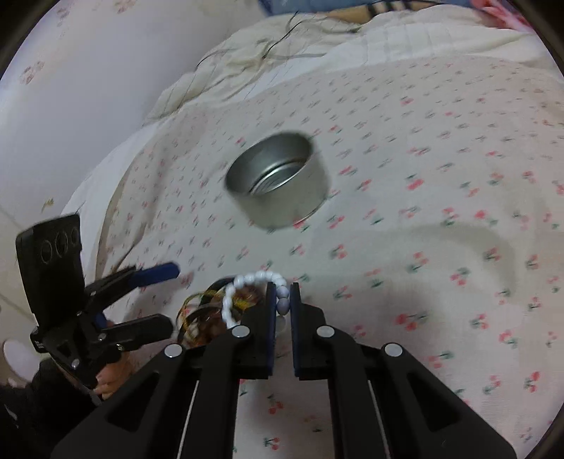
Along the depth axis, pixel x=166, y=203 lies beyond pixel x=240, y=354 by 30.7 cm.
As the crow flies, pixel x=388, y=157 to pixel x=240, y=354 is 19.9 cm.
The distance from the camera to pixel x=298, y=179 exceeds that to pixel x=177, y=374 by 11.7 cm.
